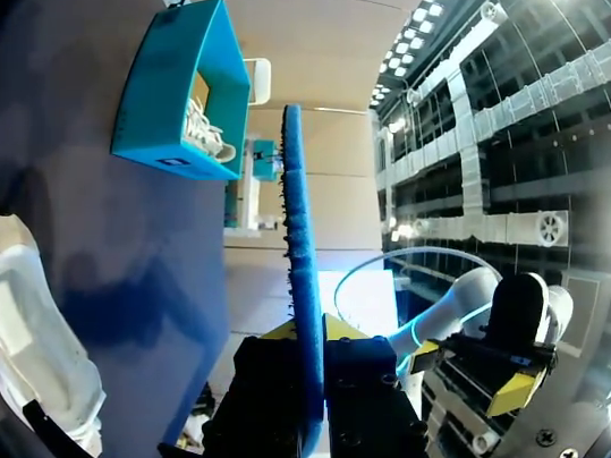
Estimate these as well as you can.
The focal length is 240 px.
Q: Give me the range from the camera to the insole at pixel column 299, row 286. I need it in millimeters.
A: 70 millimeters
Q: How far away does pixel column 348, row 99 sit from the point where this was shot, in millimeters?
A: 2477 millimeters
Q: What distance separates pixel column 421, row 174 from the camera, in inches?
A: 224.0 inches
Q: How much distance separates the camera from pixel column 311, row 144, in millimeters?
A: 2480 millimeters
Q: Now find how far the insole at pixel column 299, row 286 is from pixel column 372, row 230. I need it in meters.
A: 2.363 meters
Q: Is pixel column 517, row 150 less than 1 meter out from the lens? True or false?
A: false
